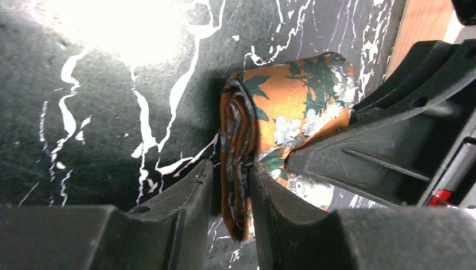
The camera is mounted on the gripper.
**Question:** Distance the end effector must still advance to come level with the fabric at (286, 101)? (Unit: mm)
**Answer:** 11 millimetres

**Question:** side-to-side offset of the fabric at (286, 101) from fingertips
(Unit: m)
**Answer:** 0.029 metres to the right

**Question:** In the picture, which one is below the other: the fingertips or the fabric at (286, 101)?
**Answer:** the fingertips

